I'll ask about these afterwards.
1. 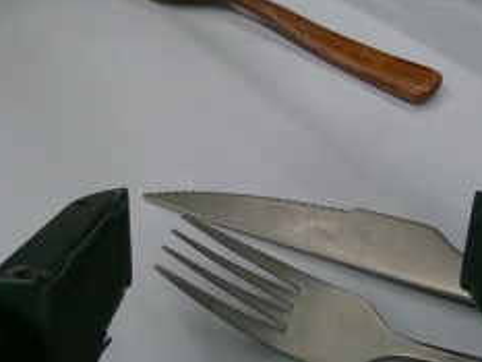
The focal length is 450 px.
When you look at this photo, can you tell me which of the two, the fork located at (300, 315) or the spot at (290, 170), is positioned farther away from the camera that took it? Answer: The spot at (290, 170).
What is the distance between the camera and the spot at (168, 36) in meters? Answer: Around 0.213 metres.
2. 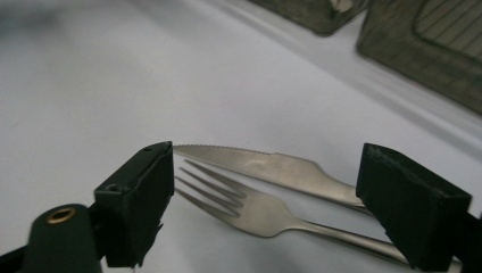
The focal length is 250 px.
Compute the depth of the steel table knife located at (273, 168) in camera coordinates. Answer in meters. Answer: Around 0.148 metres.
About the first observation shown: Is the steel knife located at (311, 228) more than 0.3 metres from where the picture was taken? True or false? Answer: False.
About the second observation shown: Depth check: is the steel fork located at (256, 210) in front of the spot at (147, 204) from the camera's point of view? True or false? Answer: False.
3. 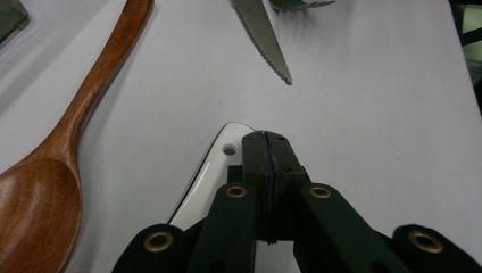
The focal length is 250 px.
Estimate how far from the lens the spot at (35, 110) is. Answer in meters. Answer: Around 0.120 metres.
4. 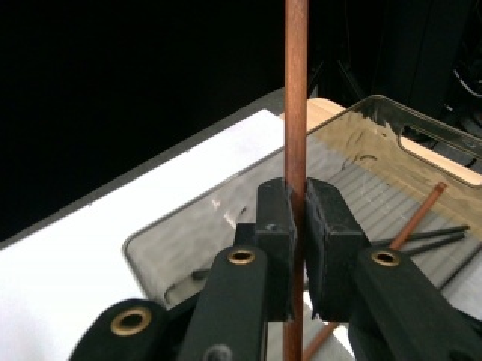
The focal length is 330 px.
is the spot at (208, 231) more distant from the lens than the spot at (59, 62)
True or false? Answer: False.
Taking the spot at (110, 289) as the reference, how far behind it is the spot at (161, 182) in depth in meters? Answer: Around 0.087 metres.
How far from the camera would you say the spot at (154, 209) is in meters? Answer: Around 0.352 metres.
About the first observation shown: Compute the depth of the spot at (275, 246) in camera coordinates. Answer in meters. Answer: Around 0.140 metres.
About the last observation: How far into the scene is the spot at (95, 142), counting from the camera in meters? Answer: Around 1.255 metres.
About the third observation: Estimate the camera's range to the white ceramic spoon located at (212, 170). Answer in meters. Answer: Around 0.112 metres.
